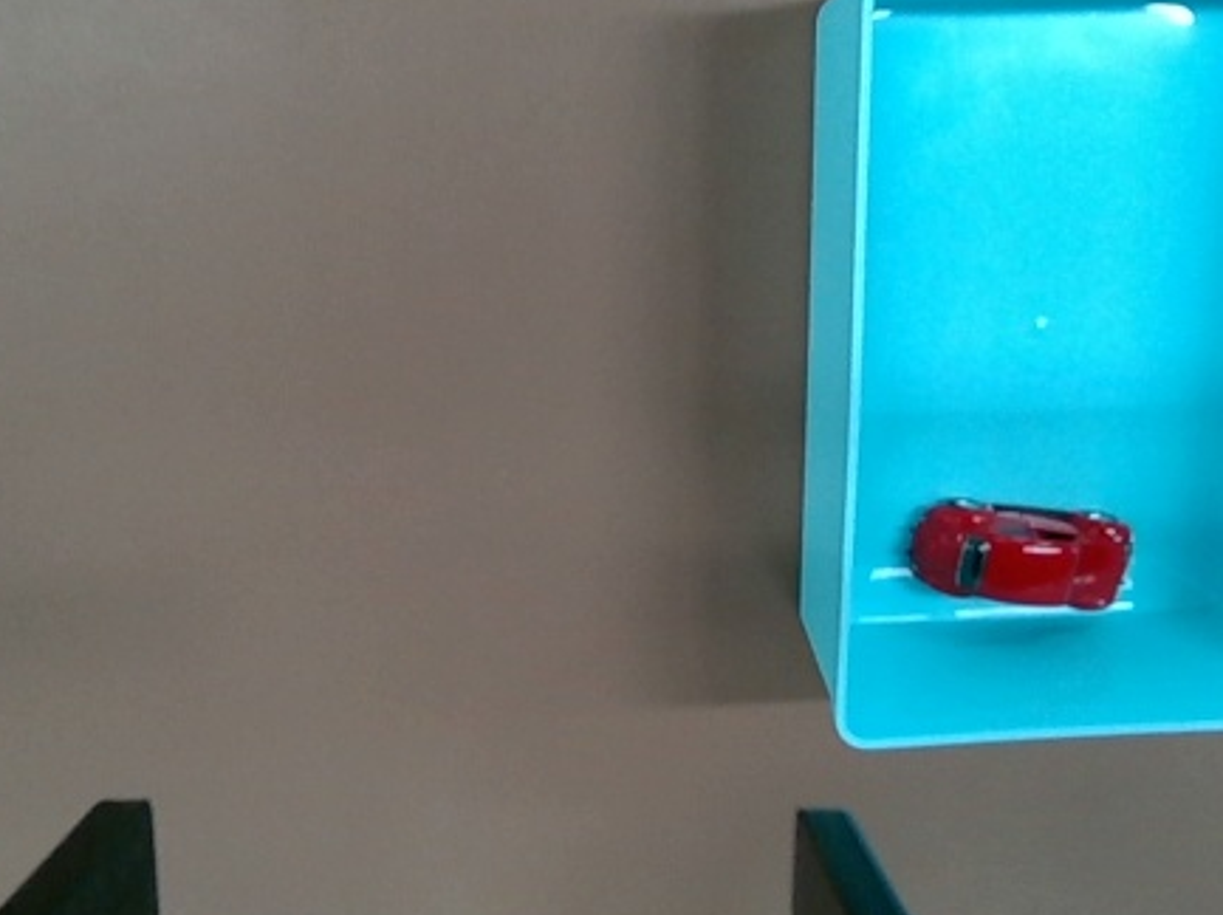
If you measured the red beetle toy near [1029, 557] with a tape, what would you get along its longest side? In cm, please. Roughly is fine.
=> 9 cm
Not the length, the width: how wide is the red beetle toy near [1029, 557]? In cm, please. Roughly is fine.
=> 5 cm
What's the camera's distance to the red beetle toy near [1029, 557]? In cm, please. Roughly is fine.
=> 49 cm
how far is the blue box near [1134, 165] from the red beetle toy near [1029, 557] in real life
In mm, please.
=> 186 mm
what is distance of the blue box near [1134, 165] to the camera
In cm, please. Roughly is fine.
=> 50 cm
